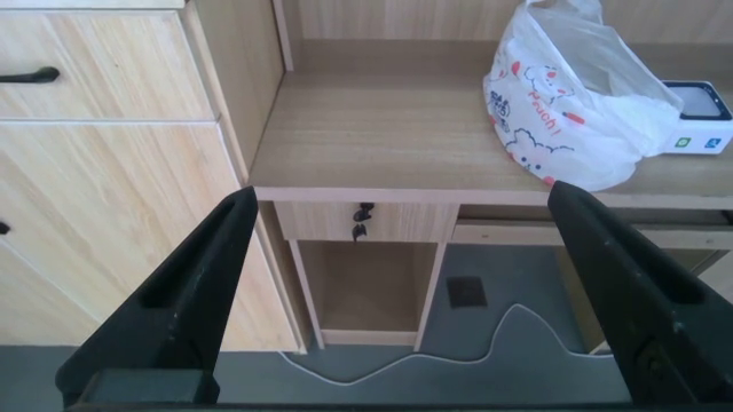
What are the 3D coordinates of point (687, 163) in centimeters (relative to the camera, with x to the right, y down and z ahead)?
(46.2, -7.7, 53.5)

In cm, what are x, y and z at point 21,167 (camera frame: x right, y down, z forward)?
(-43.7, -6.1, 46.4)

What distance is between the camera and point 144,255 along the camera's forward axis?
60.2 centimetres

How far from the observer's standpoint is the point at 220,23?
0.393 meters

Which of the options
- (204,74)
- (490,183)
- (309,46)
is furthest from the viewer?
(309,46)

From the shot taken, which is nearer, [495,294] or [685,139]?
[685,139]

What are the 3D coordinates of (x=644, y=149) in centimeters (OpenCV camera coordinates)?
(32.9, -7.9, 44.2)

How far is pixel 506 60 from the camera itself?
21.14 inches

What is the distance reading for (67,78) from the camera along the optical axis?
378 millimetres

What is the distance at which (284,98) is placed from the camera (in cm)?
61.4

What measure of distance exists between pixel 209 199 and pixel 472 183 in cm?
35.9

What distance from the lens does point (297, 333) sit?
2.775 feet

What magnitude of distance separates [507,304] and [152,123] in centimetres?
94.8

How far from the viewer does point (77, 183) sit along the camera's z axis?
485mm

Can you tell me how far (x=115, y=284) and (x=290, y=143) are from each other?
43.0cm

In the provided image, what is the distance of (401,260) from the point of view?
3.285 feet

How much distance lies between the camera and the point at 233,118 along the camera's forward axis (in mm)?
442

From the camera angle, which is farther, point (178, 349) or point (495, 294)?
point (495, 294)

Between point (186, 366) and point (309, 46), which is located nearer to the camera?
point (186, 366)

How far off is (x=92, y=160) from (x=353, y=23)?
0.509 m

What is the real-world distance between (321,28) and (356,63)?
0.394ft

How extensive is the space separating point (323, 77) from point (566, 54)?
40.7 cm

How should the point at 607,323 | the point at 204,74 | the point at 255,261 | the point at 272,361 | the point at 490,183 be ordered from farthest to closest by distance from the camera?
1. the point at 272,361
2. the point at 255,261
3. the point at 490,183
4. the point at 204,74
5. the point at 607,323
